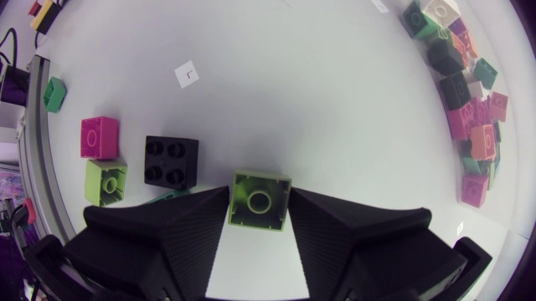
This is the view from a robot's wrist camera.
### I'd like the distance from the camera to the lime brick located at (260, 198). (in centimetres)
Approximately 12.0 centimetres

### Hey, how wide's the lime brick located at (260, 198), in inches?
Approximately 1.4 inches

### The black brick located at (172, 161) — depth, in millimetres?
Approximately 106 millimetres

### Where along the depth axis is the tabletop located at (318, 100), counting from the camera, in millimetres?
Approximately 125 millimetres

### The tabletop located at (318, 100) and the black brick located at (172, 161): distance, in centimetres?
Approximately 10.3 centimetres

